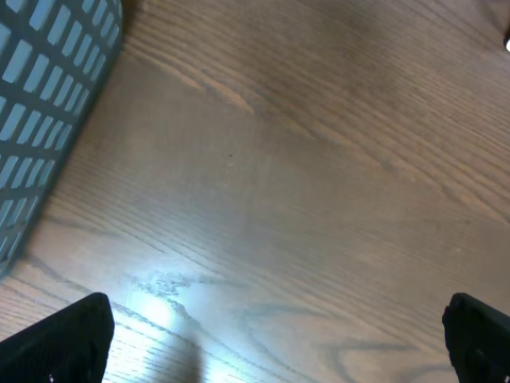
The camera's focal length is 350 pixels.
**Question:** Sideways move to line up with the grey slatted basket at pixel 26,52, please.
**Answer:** 15.6cm to the left

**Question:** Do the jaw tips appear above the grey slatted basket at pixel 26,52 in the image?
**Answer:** no

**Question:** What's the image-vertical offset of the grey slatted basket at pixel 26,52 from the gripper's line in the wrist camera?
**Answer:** 5.7cm up

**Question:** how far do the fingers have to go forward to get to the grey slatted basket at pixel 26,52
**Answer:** around 15.9cm

